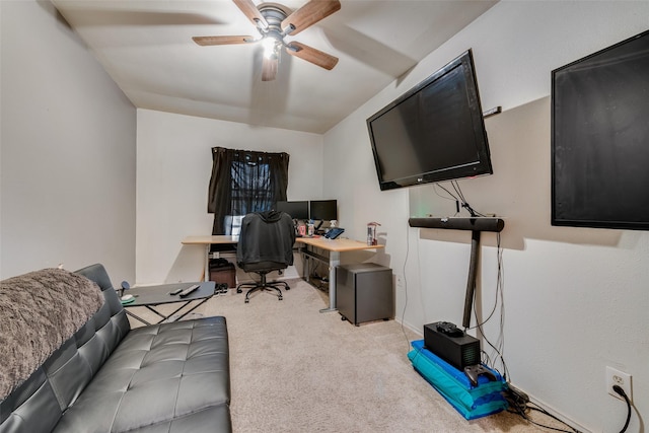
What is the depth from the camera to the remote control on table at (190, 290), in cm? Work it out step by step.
Edge pixels: (179, 296), (199, 285)
Actual size across the view ≈ 19.0 cm
Size in the image = √((199 − 179)² + (296 − 285)²) = 23 px
Focal length ≈ 250 px
Depth = focal length × actual size / size in the image = 250 × 19.0 / 23 = 206.5 cm
